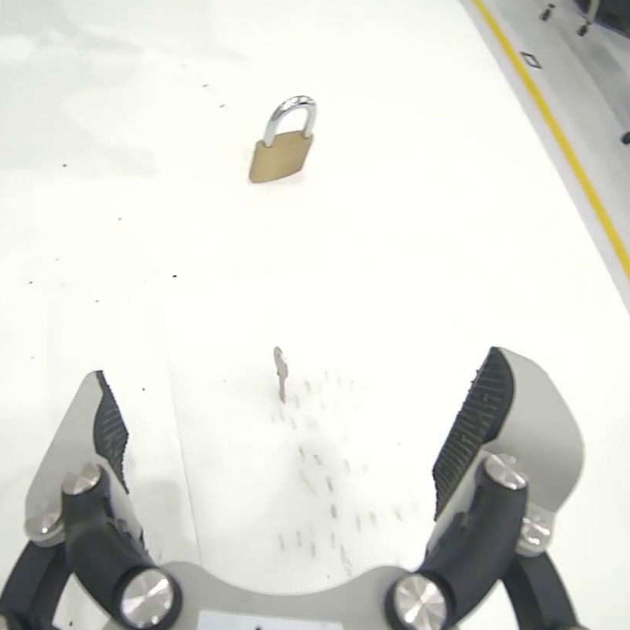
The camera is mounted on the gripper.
How much distance separates the camera from the small silver key @ (280, 371)?
Answer: 22.5 cm
From this vantage point, how far off is the padlock @ (280, 149)?
Answer: 25.3 cm
Give me the longest visible dimension of the padlock @ (280, 149).
Answer: 6.1 cm
